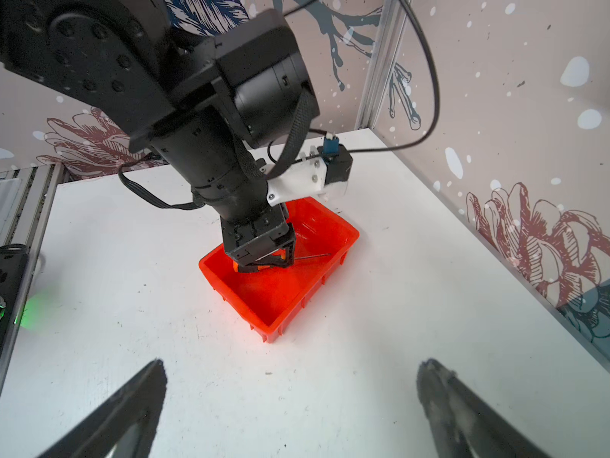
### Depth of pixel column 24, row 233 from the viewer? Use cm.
39.7 cm

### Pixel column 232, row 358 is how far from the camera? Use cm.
31.9 cm

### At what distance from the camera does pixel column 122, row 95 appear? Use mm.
138 mm

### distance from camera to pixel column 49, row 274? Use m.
0.361 m

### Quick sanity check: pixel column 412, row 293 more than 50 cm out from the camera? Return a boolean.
false

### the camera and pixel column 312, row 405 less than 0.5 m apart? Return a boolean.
true

